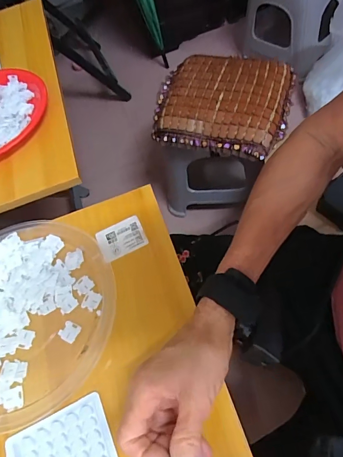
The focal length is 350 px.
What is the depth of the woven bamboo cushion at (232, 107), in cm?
81.3
